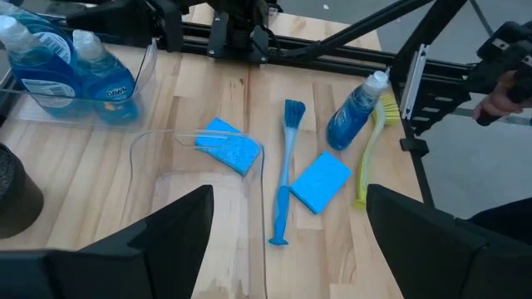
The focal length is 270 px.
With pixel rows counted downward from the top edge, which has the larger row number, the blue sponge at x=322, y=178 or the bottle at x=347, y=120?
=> the blue sponge
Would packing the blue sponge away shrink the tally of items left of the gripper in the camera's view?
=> no
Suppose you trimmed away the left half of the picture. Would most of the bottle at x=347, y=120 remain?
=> yes
